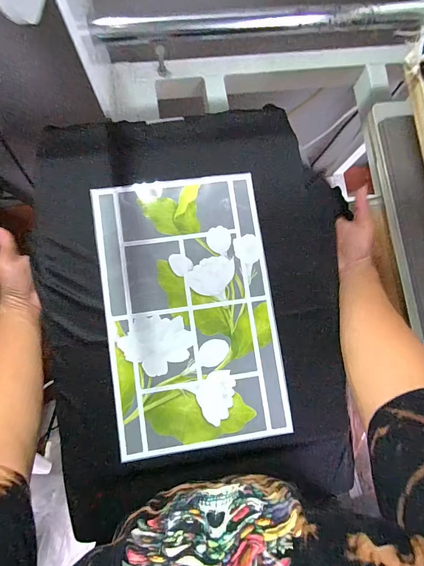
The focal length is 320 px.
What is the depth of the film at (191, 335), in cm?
45.5
